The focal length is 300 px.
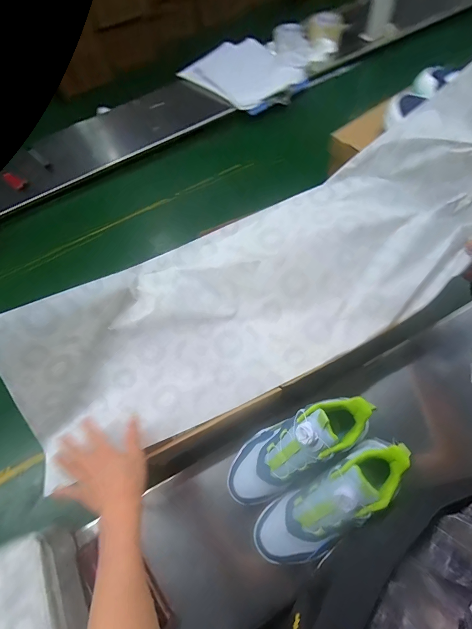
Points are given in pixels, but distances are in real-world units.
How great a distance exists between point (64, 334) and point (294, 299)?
13.95 inches

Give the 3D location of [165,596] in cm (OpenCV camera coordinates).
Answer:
(-10.2, 41.6, 39.8)

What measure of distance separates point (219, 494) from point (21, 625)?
0.291 m

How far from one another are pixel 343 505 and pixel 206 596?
25.6 centimetres

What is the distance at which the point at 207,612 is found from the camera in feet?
1.257

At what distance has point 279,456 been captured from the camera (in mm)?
410

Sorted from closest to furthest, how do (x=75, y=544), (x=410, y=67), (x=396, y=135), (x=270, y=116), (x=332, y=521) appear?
(x=332, y=521) < (x=75, y=544) < (x=396, y=135) < (x=270, y=116) < (x=410, y=67)

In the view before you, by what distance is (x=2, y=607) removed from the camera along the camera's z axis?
35.7 centimetres

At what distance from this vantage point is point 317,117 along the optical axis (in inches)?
41.78

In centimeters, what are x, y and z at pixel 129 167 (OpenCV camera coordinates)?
(-28.4, -38.0, 88.4)

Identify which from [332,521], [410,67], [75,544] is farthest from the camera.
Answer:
[410,67]

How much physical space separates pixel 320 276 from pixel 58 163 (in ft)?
2.850

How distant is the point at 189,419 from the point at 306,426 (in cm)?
17.4

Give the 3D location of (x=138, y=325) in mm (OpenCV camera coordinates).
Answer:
(-162, 26, 518)

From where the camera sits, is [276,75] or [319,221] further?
[276,75]

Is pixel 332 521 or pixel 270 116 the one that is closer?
pixel 332 521

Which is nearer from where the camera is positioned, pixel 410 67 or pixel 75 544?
pixel 75 544

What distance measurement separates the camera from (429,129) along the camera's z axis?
0.483 m

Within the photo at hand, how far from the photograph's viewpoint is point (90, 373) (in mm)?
490

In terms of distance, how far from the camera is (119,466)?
1.190 feet

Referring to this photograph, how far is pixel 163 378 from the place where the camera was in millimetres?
480

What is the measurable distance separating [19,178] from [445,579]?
46.41 inches

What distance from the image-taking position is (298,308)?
0.507m
